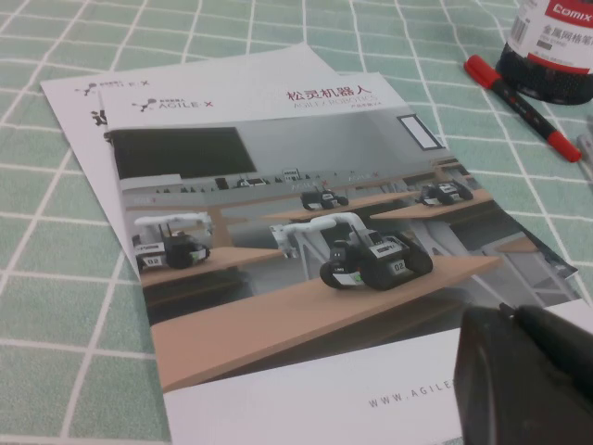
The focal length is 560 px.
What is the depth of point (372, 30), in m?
0.584
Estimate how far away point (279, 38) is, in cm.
54.9
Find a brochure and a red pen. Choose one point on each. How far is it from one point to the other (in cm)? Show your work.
Brochure: at (306, 224), depth ≈ 34.2 cm
Red pen: at (483, 73), depth ≈ 51.5 cm
Difference across the image ≈ 21.3 cm
Depth difference = 51.5 - 34.2 = 17.3 cm
Total distance = sqrt(difference across the image^2 + depth difference^2) = sqrt(21.3^2 + 17.3^2) = 27.4 cm
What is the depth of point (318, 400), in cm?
25.0
